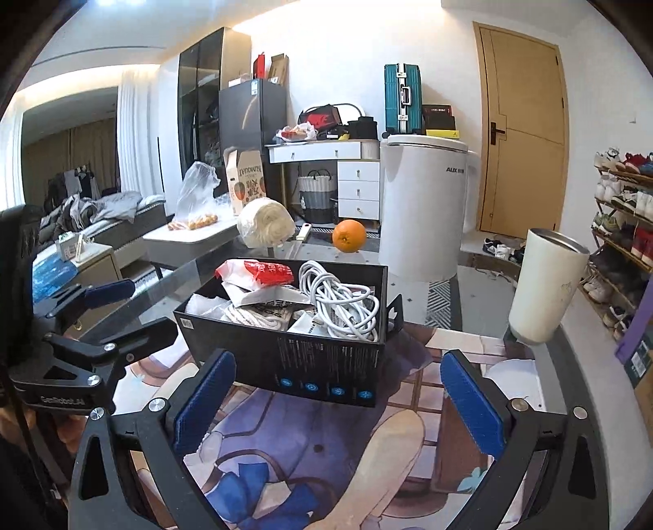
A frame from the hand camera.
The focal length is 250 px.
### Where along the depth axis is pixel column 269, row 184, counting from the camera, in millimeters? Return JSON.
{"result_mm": 2168}

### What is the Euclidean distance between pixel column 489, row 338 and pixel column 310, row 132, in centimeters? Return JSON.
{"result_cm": 214.6}

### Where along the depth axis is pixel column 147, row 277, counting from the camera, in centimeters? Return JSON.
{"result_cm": 136.6}

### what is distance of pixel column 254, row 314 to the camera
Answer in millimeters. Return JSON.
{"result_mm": 186}

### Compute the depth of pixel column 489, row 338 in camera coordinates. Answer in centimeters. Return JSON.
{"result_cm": 25.1}

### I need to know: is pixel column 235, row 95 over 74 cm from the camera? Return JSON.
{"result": true}

